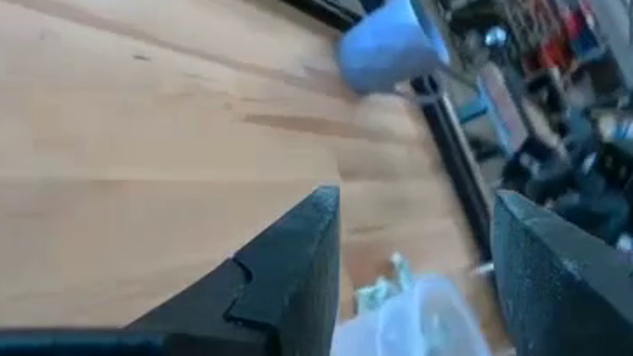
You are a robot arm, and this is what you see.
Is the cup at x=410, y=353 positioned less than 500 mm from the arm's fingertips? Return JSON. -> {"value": true}
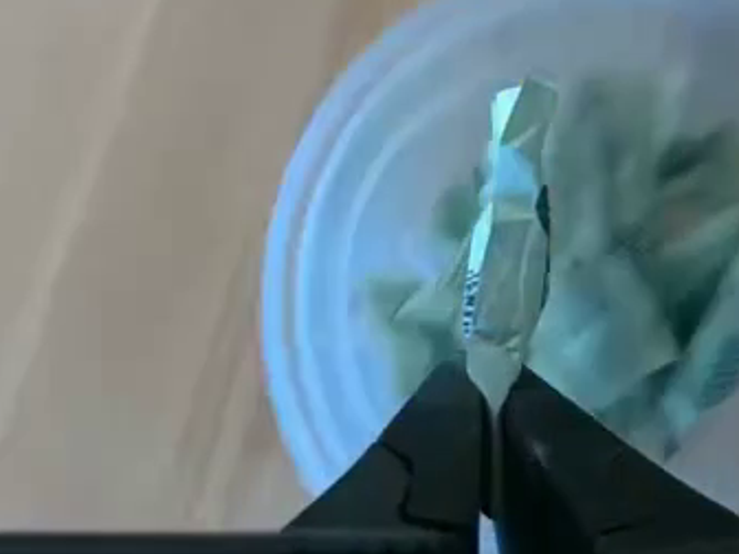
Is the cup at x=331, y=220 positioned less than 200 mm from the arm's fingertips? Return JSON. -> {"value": true}
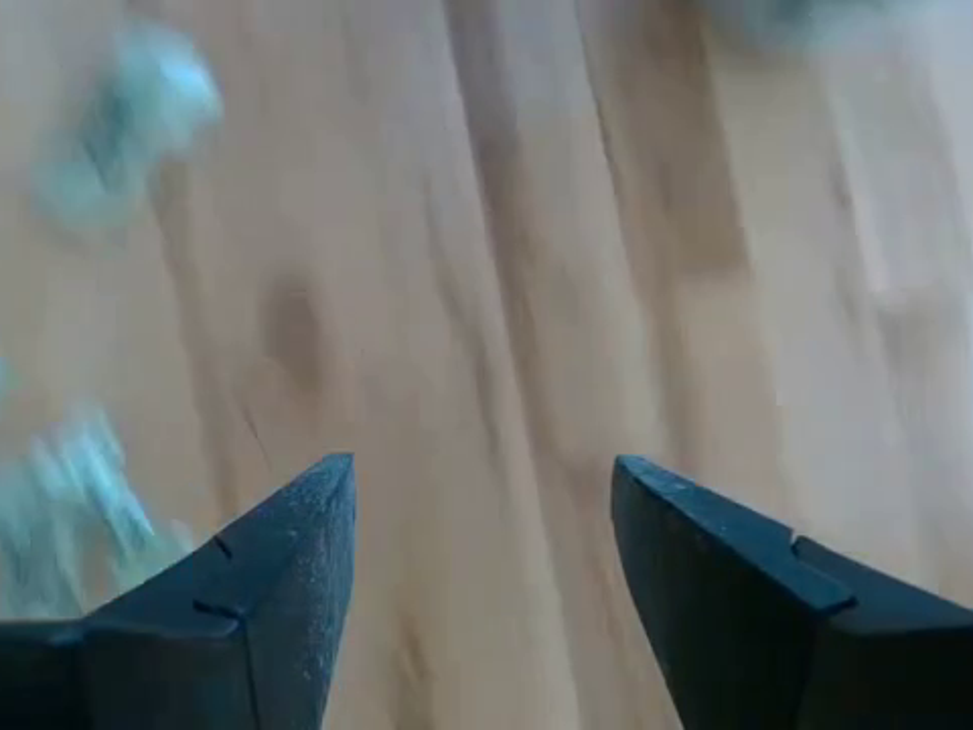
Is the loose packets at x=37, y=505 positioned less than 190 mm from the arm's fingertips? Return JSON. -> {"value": true}
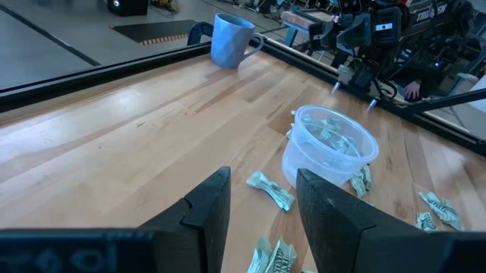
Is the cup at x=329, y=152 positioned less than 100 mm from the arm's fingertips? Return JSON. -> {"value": false}
